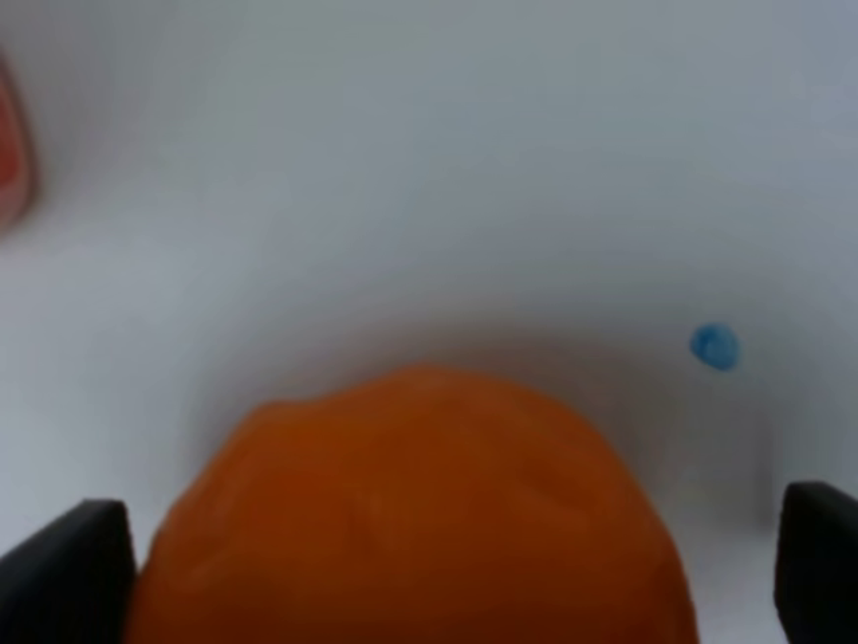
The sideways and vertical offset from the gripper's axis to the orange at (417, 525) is 0.2 inches to the left and 0.6 inches up.
